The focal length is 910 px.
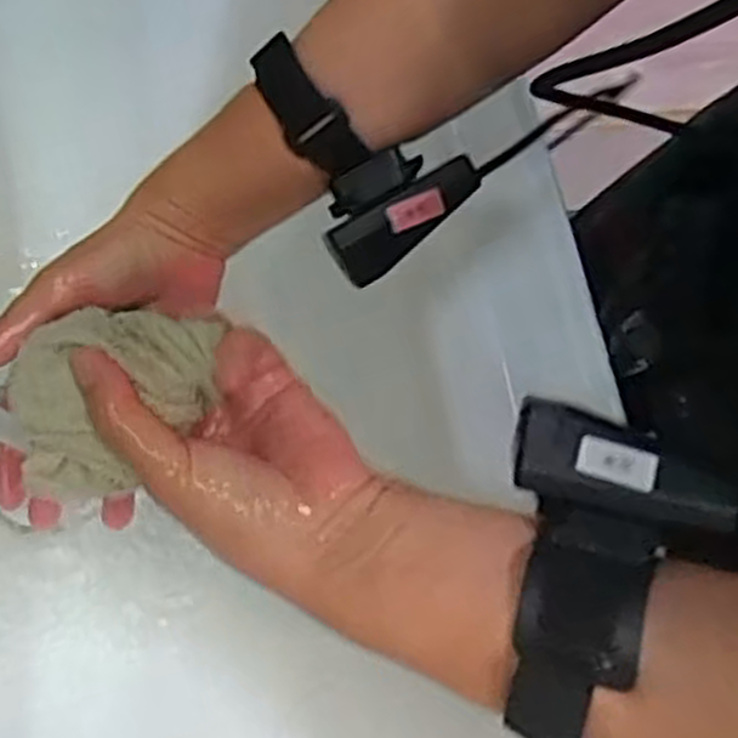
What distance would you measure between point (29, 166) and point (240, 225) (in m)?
0.224

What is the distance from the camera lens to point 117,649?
545 mm

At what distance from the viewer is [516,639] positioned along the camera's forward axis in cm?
33.0

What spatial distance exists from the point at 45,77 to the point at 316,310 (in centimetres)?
23.0

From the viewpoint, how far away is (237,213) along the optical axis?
16.27 inches

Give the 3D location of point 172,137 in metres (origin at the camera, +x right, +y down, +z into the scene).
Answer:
(-0.131, -0.156, 0.590)

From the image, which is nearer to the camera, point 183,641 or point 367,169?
point 367,169

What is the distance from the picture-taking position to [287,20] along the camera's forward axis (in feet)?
1.848

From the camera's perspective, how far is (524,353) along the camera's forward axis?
0.495m

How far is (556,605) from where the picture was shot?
0.333 meters

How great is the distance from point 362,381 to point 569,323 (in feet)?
0.354

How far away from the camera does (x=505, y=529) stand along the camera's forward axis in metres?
0.352

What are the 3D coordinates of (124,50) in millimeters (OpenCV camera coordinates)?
(-153, -202, 538)

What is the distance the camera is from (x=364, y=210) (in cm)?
39.4

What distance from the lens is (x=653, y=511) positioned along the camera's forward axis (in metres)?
0.342

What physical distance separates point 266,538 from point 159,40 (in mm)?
344

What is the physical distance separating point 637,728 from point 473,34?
246 millimetres

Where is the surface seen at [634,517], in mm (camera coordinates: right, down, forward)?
(83, 45, 342)

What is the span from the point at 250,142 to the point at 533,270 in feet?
0.540
